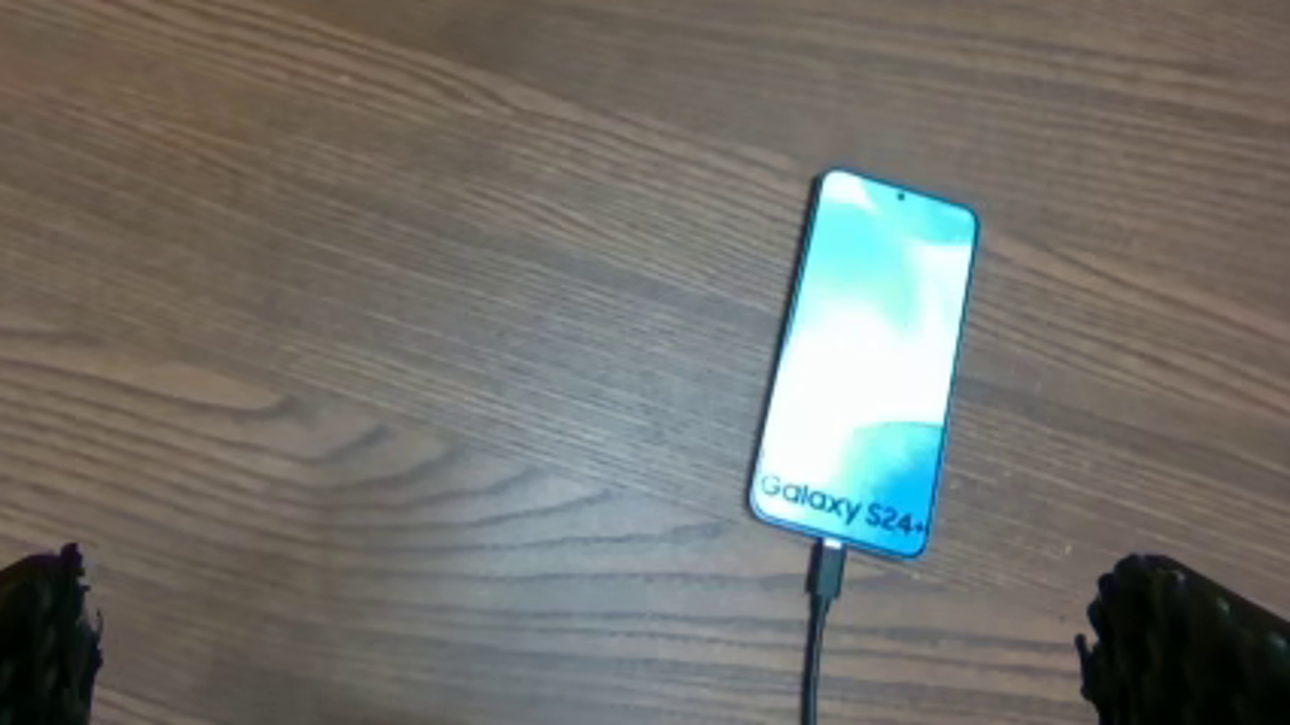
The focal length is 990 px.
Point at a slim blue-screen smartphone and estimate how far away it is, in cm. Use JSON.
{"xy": [872, 362], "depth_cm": 41.7}
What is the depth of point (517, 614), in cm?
38.1
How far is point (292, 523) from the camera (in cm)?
38.1
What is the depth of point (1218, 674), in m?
0.078
